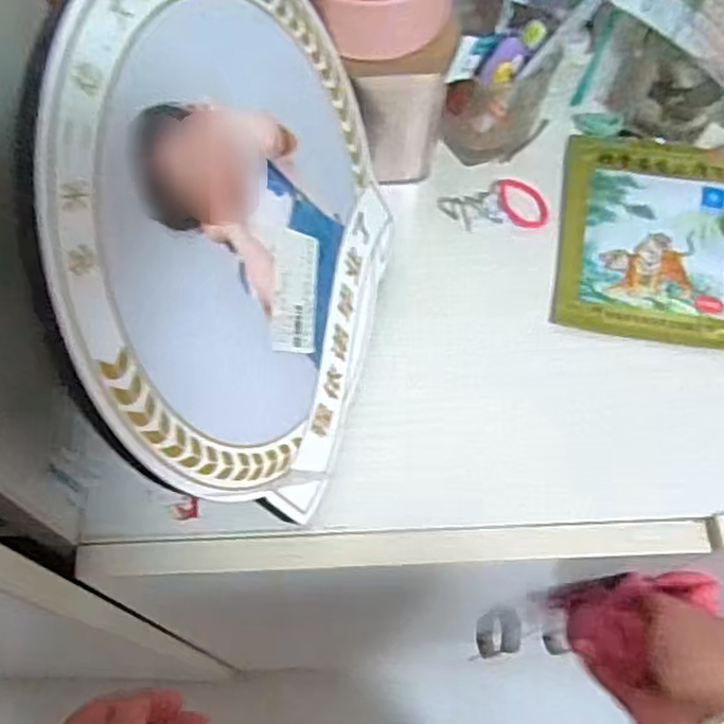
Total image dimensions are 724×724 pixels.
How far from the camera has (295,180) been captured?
376 millimetres

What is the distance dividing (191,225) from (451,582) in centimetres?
96.2

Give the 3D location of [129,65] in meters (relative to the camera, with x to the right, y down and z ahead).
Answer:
(-0.085, -0.107, 0.277)

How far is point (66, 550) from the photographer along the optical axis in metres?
0.39

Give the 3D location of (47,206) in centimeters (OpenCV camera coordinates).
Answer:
(-10.4, -5.1, 24.5)

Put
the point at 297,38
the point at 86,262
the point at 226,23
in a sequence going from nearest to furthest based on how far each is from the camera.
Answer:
the point at 86,262
the point at 226,23
the point at 297,38

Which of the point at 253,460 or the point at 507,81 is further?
the point at 507,81

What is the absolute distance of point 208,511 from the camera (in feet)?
1.34

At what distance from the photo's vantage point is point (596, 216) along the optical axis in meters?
0.49

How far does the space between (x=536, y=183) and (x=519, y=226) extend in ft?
0.11

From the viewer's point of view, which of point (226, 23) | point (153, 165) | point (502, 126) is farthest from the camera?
point (502, 126)

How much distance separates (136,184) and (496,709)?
3.551 ft

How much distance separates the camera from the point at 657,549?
16.70 inches

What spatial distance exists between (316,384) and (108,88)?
0.599ft

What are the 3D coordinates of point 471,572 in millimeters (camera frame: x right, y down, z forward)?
(167, 327, 1151)

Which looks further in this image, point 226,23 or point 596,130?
point 596,130

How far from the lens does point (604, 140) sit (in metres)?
0.52

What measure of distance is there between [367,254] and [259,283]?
11.0 centimetres

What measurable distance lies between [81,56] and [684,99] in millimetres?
384

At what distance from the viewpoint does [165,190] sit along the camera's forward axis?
29.5cm

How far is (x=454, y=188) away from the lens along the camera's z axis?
508 mm

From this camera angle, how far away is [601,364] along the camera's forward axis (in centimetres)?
45.9

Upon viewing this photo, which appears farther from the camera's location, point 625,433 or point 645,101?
point 645,101
